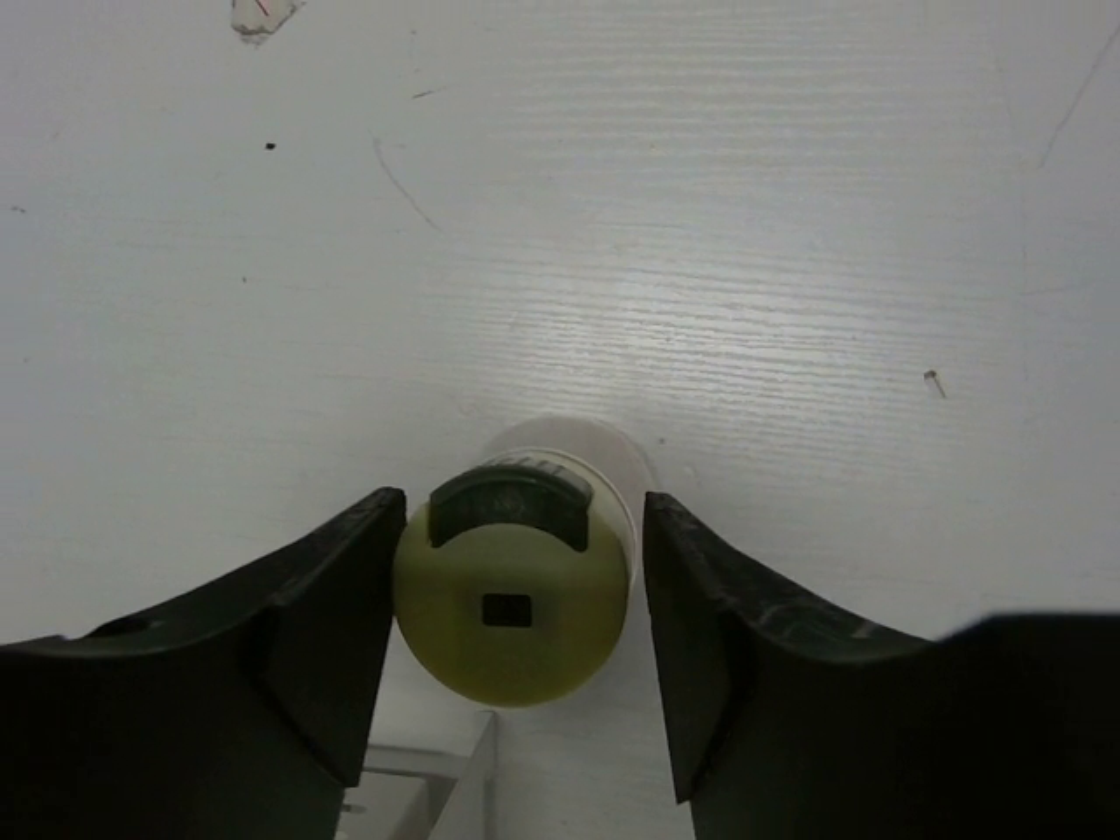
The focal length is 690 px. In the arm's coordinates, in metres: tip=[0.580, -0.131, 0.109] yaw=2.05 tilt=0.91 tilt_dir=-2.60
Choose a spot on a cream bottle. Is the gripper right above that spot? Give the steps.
Cream bottle: pixel (506, 604)
Spot straight below the gripper: (522, 504)
Error right in the picture ≈ 0.000 m
Error up in the picture ≈ -0.018 m
Picture right, in the arm's axes = (cos(yaw), sin(yaw)) = (cos(2.05), sin(2.05)) = (-0.461, 0.887)
Picture up, in the arm's axes = (-sin(yaw), cos(yaw)) = (-0.887, -0.461)
Move = error right × picture right + error up × picture up = 0.000 × (-0.461, 0.887) + (-0.018) × (-0.887, -0.461) = (0.016, 0.008) m
Target = tip + move = (0.580, -0.131) + (0.016, 0.008) = (0.596, -0.123) m
Length of the move = √(0.016² + 0.008²) = 0.018 m
Lined up (within 0.02 m)? 0.018 < 0.02, so yes
